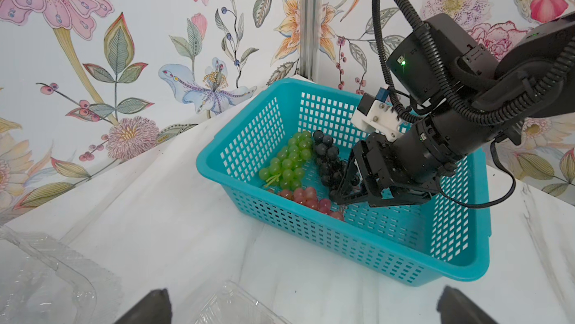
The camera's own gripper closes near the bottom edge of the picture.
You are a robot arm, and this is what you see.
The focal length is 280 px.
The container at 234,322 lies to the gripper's left.
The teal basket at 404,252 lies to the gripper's right.
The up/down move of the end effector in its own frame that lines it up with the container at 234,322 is 223 millimeters down.
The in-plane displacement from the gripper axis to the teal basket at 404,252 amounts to 97 millimeters right and 121 millimeters down.
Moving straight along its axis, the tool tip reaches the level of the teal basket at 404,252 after 139 millimeters.
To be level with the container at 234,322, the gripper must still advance 138 millimeters.
